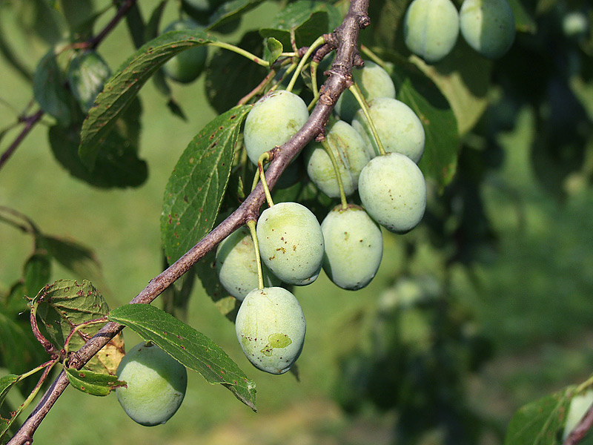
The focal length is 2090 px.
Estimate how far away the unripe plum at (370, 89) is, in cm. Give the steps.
Edge pixels: (334, 109), (391, 77)
True size ≈ 2.8 cm
Size in the image = √((391 - 334)² + (109 - 77)²) = 65 px
Depth = focal length × true size / size in the image = 2090 × 2.8 / 65 = 90.0 cm
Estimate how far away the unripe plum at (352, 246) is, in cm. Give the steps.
Edge pixels: (350, 204), (350, 290)
True size ≈ 3.6 cm
Size in the image = 290 - 204 = 86 px
Depth = focal length × true size / size in the image = 2090 × 3.6 / 86 = 87.5 cm
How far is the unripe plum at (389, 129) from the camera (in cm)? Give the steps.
Edge pixels: (352, 125), (422, 125)
True size ≈ 3.0 cm
Size in the image = 422 - 352 = 70 px
Depth = focal length × true size / size in the image = 2090 × 3.0 / 70 = 89.6 cm
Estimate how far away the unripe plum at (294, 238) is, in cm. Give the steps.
Edge pixels: (290, 202), (290, 284)
True size ≈ 3.3 cm
Size in the image = 284 - 202 = 82 px
Depth = focal length × true size / size in the image = 2090 × 3.3 / 82 = 84.1 cm
